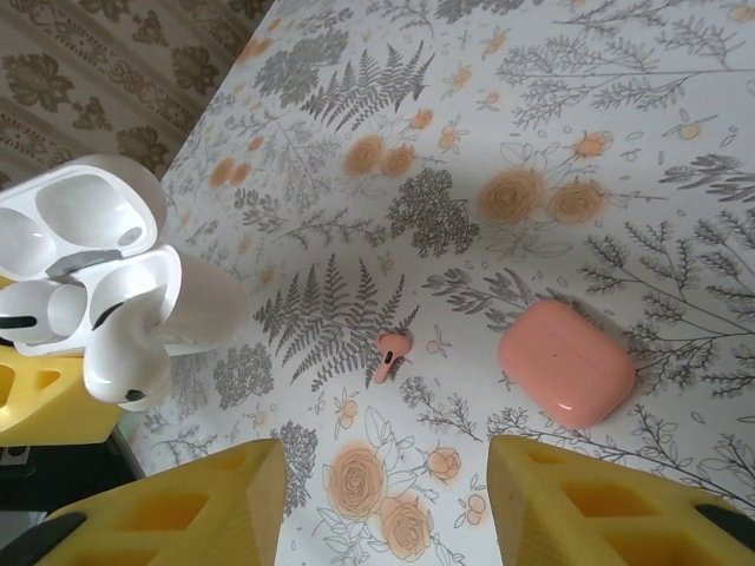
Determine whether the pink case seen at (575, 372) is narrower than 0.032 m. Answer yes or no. no
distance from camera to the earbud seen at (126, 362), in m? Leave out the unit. 0.085
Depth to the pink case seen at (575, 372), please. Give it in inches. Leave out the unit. 8.0
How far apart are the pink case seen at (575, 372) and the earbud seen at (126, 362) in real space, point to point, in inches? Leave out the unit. 7.1
